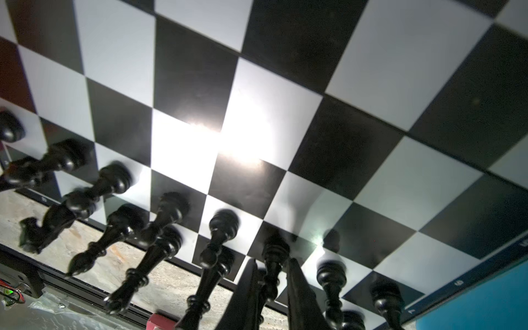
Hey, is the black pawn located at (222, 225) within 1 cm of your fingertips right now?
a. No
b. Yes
a. No
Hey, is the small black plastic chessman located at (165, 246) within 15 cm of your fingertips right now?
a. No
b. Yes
b. Yes
